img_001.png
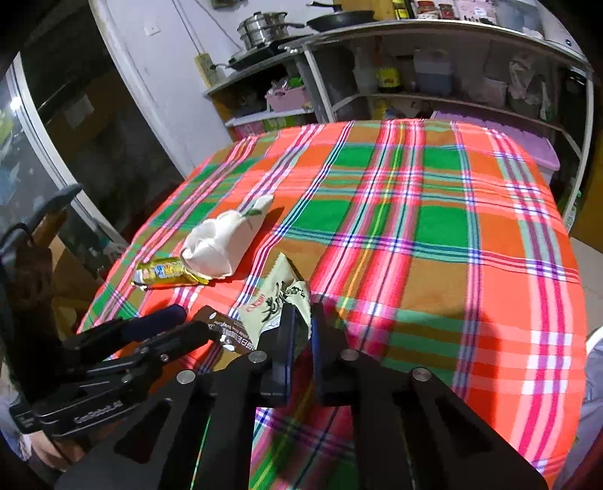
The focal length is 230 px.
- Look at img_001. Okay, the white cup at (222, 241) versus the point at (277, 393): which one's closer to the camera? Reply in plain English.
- Of the white cup at (222, 241) and the point at (277, 393), nearest the camera position is the point at (277, 393).
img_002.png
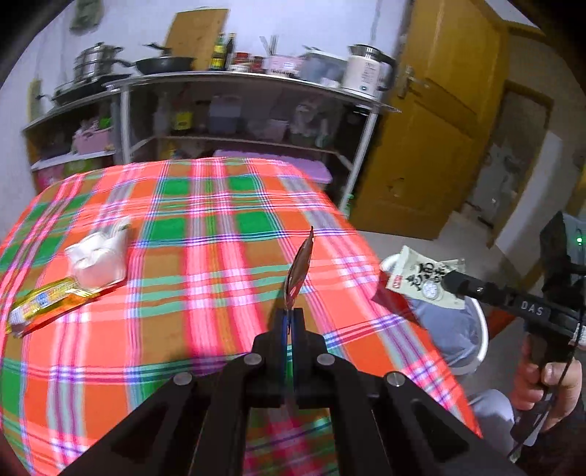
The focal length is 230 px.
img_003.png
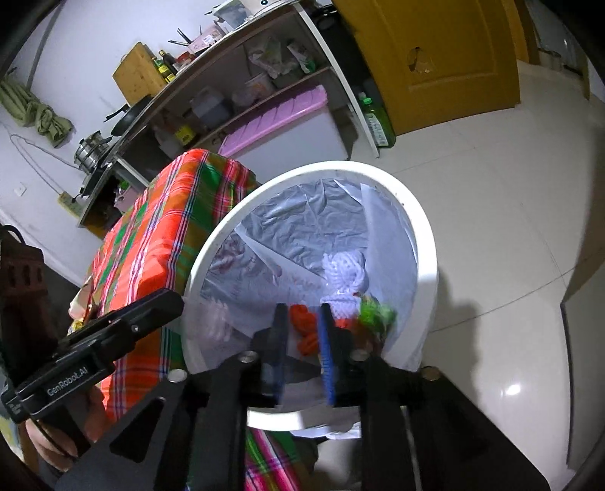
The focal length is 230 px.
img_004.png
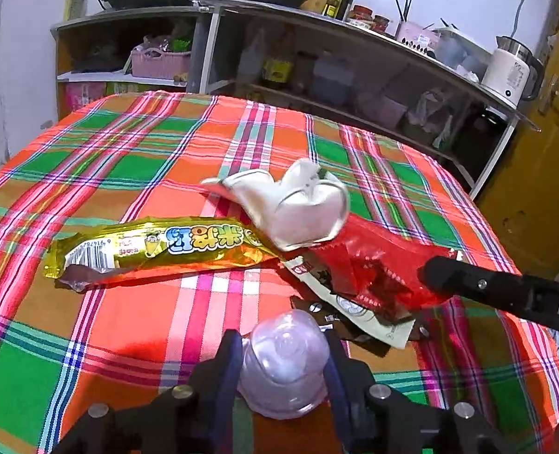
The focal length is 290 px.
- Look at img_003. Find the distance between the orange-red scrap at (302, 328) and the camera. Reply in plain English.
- Judging by eye, the orange-red scrap at (302, 328) is 305 millimeters from the camera.
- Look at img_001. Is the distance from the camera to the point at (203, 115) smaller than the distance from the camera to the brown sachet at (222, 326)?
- No
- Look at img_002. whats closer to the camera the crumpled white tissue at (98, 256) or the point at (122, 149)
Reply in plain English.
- Of the crumpled white tissue at (98, 256) and the point at (122, 149), the lower depth value goes to the crumpled white tissue at (98, 256).
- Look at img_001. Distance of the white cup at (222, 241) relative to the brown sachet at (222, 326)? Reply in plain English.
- The vector from the brown sachet at (222, 326) to the white cup at (222, 241) has a length of 63 millimeters.
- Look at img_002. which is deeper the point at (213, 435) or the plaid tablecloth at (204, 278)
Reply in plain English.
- Of the two, the point at (213, 435) and the plaid tablecloth at (204, 278), the farther is the plaid tablecloth at (204, 278).
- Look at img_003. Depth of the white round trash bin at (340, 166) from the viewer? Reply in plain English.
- The white round trash bin at (340, 166) appears at a camera distance of 213 millimeters.
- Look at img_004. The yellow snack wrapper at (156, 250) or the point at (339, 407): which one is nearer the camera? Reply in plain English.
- For the yellow snack wrapper at (156, 250) versus the point at (339, 407), closer to the camera is the point at (339, 407).
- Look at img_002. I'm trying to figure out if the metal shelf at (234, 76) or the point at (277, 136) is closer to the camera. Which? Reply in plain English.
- The nearer to the camera, of the metal shelf at (234, 76) and the point at (277, 136), is the metal shelf at (234, 76).
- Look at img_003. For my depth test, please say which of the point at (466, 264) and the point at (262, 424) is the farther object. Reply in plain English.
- Between the point at (466, 264) and the point at (262, 424), the one lying at greater depth is the point at (466, 264).
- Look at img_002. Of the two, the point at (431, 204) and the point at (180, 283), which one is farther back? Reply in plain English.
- Of the point at (431, 204) and the point at (180, 283), the more distant from the viewpoint is the point at (431, 204).
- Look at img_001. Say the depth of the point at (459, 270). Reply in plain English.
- The distance from the camera to the point at (459, 270) is 129 millimeters.
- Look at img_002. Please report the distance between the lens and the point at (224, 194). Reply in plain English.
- Relative to the camera, the point at (224, 194) sits at a depth of 315 millimeters.
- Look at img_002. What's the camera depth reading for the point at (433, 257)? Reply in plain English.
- In camera coordinates, the point at (433, 257) has a depth of 1296 millimeters.
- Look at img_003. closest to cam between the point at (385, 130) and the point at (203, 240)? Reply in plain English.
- Of the point at (385, 130) and the point at (203, 240), the one in front from the camera's view is the point at (203, 240).
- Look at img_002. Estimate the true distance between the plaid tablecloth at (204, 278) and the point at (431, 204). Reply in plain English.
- Measured in 3D, the distance from the plaid tablecloth at (204, 278) to the point at (431, 204) is 1478 millimeters.
